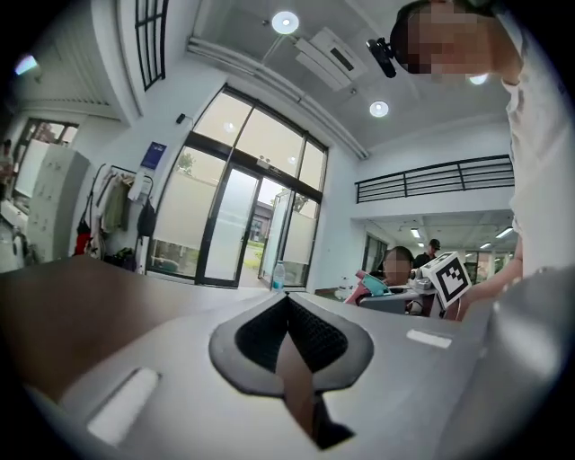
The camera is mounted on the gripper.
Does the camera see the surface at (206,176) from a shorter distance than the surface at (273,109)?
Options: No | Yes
Yes
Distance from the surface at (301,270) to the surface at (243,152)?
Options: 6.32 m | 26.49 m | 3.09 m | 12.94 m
3.09 m
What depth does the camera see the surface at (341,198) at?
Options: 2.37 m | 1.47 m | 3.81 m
3.81 m
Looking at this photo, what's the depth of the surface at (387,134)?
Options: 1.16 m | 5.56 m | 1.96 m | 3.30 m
3.30 m
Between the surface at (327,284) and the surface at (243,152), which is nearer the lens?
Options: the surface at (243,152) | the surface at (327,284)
the surface at (243,152)
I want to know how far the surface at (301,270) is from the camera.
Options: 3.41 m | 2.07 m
3.41 m
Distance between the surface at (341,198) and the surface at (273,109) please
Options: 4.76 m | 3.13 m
3.13 m
